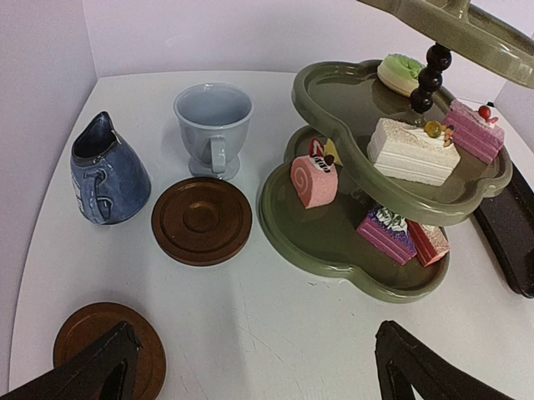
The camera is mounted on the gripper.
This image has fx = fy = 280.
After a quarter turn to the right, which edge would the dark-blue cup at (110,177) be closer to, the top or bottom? top
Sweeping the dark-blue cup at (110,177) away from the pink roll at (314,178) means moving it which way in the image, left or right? left
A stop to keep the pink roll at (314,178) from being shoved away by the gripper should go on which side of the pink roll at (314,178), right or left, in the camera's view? right
